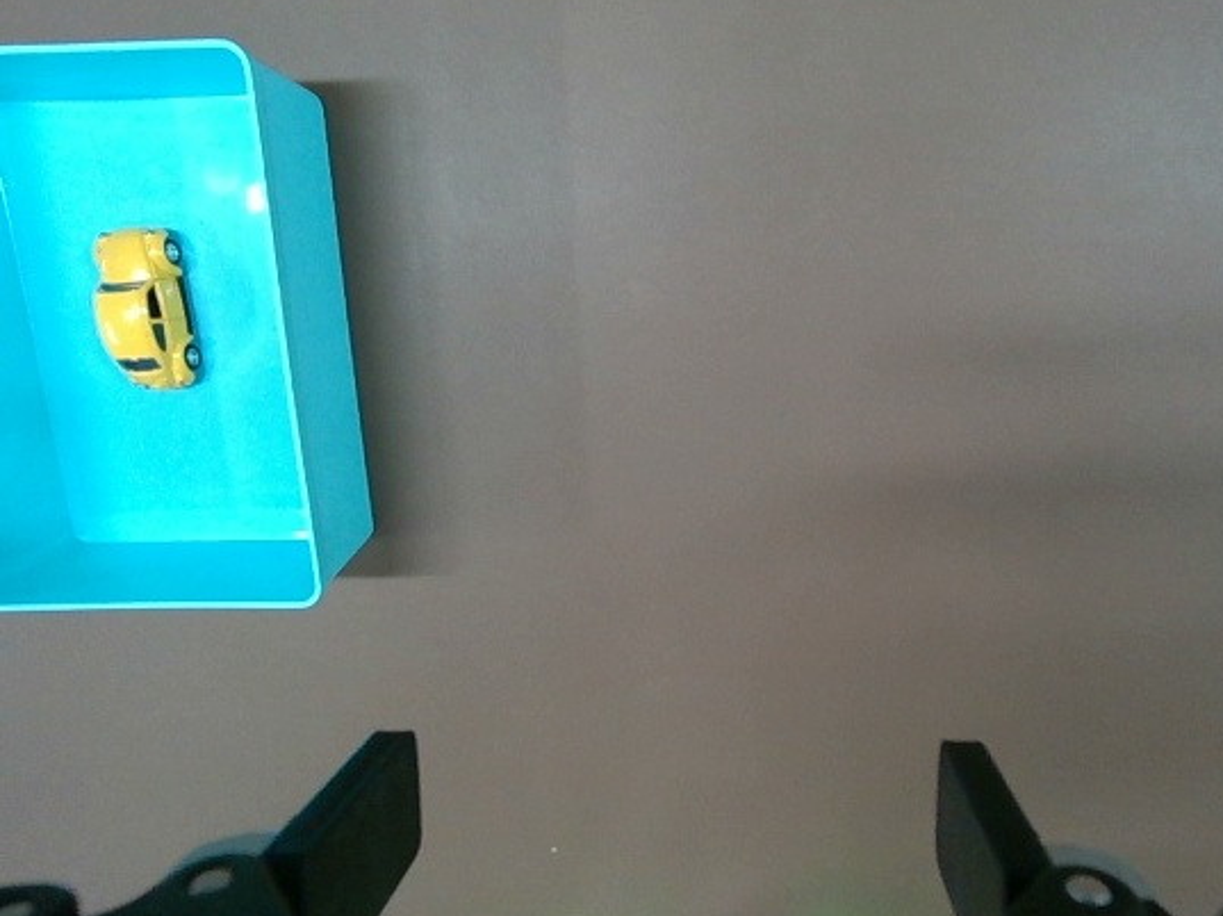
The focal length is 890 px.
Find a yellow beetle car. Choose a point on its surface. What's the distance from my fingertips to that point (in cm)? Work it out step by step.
Where the fingertips would meet: pixel (680, 790), depth ≈ 16.4 cm
Yellow beetle car: pixel (144, 315), depth ≈ 56.6 cm
Ahead = object depth − fingertip depth = 56.6 − 16.4 = 40.2 cm
Right of the fingertips ≈ -37.2 cm
Down from the fingertips ≈ -15.3 cm
Distance = √(ahead² + right² + down²) = √(40.2² + (-37.2)² + (-15.3)²) = 56.9 cm
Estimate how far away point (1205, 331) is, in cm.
58.3
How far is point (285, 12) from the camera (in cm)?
54.9
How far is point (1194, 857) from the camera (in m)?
0.68
